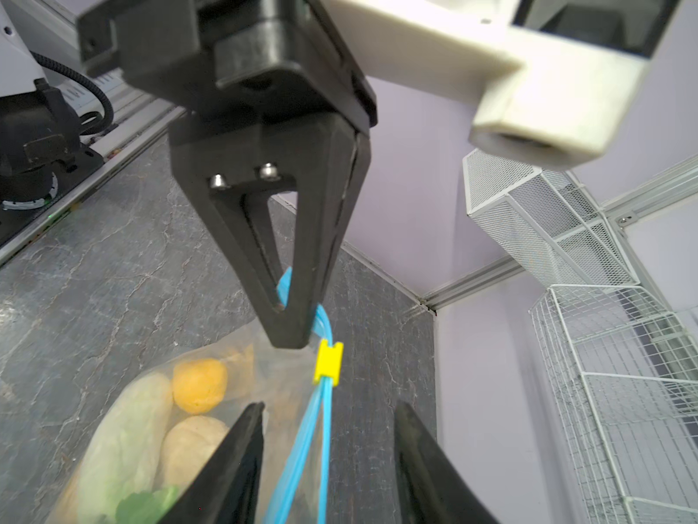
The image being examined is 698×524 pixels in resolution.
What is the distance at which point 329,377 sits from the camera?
0.118 m

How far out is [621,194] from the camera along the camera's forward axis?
1.855ft

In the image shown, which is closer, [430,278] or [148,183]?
[148,183]

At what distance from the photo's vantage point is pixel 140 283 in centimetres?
37.4

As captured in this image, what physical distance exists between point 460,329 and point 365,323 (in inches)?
10.30

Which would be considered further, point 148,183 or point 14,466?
point 148,183

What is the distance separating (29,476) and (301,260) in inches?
14.17

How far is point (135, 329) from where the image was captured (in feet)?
1.147

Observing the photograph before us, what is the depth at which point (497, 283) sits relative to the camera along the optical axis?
724 mm

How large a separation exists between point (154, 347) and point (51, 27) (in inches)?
20.88

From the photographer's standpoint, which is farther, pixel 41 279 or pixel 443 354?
pixel 443 354

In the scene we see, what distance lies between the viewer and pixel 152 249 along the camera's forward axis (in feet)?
1.317

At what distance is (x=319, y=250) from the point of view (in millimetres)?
103

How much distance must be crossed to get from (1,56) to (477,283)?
820mm

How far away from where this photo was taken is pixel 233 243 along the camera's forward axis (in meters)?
0.112

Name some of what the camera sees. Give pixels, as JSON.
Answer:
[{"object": "zipper", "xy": [325, 435]}]

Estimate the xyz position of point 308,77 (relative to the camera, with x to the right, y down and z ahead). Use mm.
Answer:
(-10, -43, 70)

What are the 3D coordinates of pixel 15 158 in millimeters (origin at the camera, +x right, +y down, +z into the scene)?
(-302, -87, 242)
